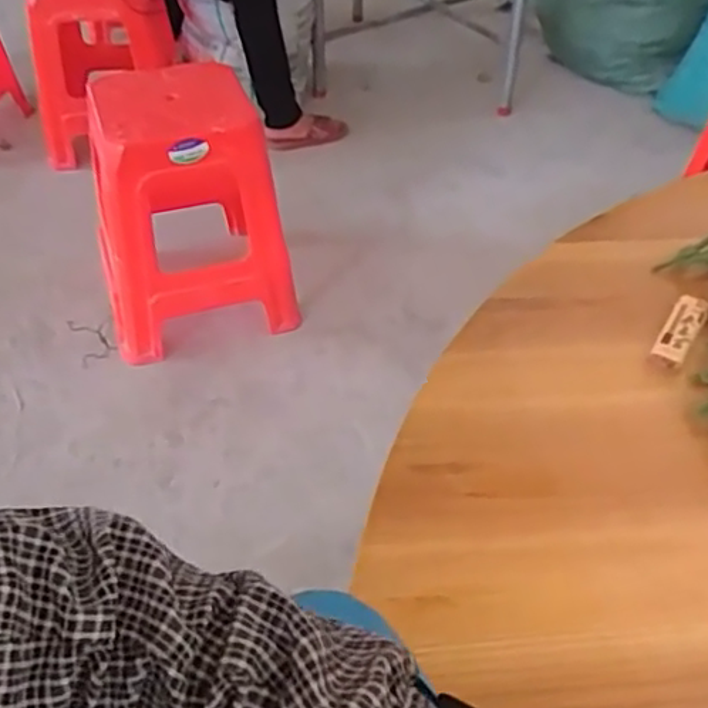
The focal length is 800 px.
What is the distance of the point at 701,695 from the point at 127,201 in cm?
123.3

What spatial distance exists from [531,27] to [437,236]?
1.067 m

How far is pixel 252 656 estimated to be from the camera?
0.321 meters

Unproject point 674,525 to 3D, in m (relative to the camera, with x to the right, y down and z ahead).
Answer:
(0.190, 0.102, 0.469)

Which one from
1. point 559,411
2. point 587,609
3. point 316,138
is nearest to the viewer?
point 587,609

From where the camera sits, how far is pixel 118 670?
33.0 cm

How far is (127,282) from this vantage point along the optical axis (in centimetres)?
152.3

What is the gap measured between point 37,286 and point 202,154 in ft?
2.270

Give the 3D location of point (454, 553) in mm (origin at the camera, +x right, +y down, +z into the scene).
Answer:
(58, 115, 456)

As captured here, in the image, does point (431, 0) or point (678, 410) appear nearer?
point (678, 410)

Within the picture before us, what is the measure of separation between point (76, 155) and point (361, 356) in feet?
3.033

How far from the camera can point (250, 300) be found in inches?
61.85

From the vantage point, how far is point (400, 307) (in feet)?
5.797

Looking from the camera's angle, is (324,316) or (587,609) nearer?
(587,609)

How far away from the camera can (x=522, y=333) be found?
1.919ft

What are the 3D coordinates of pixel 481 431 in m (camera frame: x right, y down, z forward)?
(0.083, 0.051, 0.520)

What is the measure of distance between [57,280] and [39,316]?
0.311 ft

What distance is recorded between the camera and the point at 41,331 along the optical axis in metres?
1.725

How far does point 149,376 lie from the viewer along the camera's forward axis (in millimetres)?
1573

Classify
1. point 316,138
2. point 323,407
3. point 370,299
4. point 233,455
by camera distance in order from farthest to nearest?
point 316,138 → point 370,299 → point 323,407 → point 233,455

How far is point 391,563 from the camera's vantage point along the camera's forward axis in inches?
17.72

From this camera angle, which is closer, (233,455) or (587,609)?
(587,609)

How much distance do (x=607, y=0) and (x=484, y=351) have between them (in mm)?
2198
